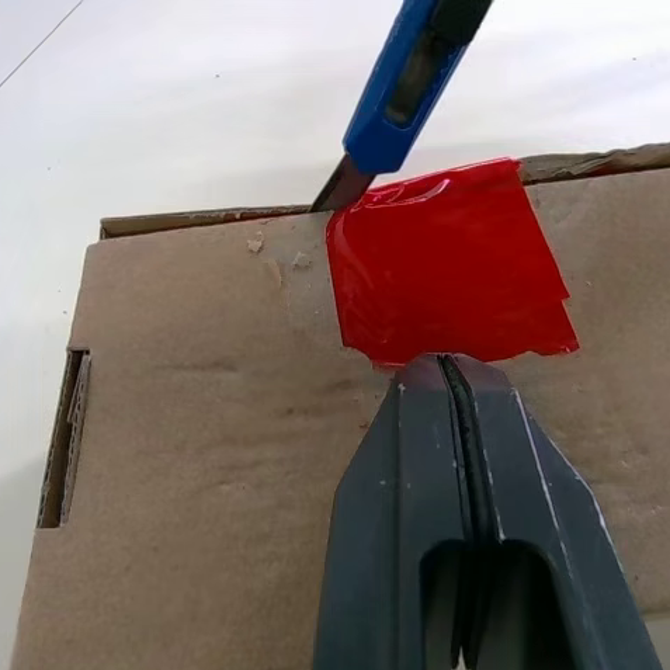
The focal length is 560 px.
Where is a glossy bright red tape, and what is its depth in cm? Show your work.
Location: (441, 260)
Edges: (335, 295), (550, 252)
Size in the image = √((550 − 335)² + (295 − 252)²) = 219 px
True size ≈ 4.4 cm
Distance from the camera = focal length × true size ÷ size in the image = 560 × 4.4 ÷ 219 = 11.3 cm
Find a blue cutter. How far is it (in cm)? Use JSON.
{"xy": [433, 31], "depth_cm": 9.9}
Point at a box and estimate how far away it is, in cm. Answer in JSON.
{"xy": [217, 406], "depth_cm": 10.0}
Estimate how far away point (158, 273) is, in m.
0.12
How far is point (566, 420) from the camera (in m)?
0.10
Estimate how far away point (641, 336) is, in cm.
10.6
